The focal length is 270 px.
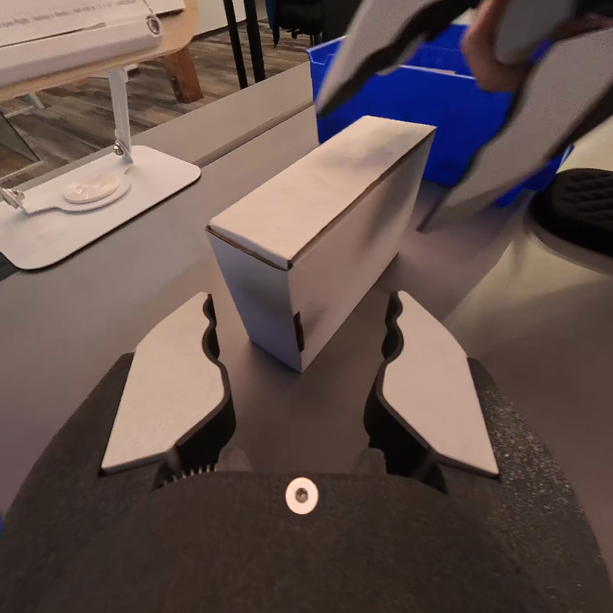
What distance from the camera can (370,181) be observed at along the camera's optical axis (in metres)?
0.135

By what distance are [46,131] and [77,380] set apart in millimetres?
3329

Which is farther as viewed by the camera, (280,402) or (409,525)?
(280,402)

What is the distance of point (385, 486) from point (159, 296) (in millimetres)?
239

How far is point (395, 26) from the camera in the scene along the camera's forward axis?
117mm

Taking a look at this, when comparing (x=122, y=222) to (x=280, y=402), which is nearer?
(x=280, y=402)

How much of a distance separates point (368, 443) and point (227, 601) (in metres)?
0.140

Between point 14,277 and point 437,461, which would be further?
point 14,277

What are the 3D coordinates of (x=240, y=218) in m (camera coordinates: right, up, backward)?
(-0.030, 0.040, -0.123)

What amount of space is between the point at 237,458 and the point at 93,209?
372mm

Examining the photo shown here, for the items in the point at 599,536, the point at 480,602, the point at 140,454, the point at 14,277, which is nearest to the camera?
the point at 480,602

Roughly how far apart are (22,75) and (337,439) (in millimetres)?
328

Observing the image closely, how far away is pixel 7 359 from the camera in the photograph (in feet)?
0.664

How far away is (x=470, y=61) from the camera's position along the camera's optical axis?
0.516 ft

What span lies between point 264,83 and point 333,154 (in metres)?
0.583

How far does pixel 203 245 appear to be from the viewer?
273 mm

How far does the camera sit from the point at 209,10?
398.2cm

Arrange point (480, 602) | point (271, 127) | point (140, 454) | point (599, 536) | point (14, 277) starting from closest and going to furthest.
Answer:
1. point (480, 602)
2. point (140, 454)
3. point (599, 536)
4. point (14, 277)
5. point (271, 127)

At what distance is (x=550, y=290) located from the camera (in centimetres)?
22.6

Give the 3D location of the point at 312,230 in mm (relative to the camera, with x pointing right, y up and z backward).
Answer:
(3, 32, -115)

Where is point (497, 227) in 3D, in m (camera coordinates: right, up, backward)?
(0.196, 0.081, -0.276)

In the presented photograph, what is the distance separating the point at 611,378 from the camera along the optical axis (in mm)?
181

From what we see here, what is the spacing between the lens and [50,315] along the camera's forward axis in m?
0.226
